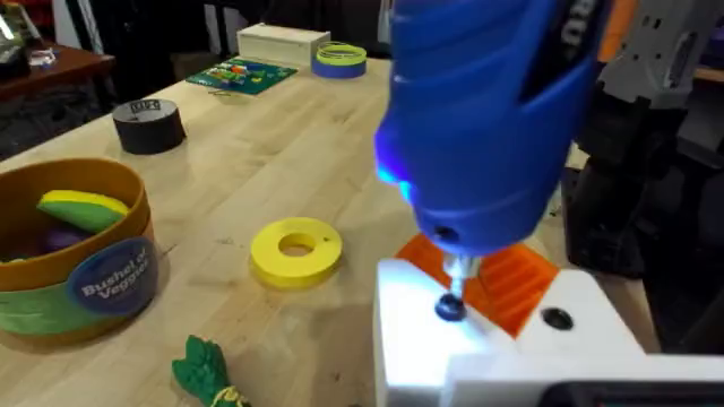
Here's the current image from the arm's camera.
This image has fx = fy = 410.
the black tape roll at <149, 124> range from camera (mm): 551
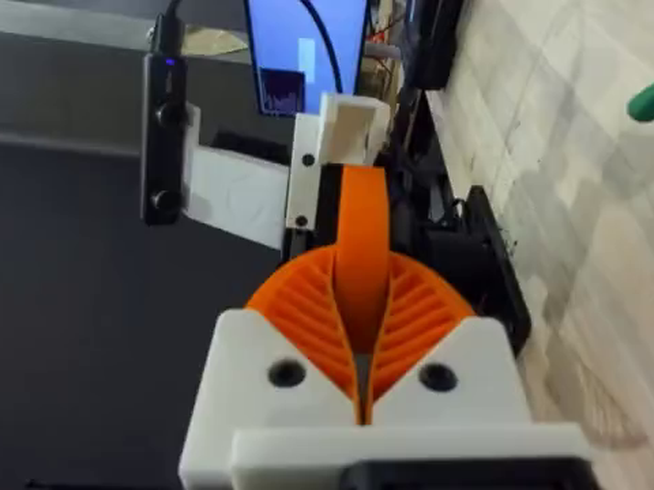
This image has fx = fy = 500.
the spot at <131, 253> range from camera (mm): 2798
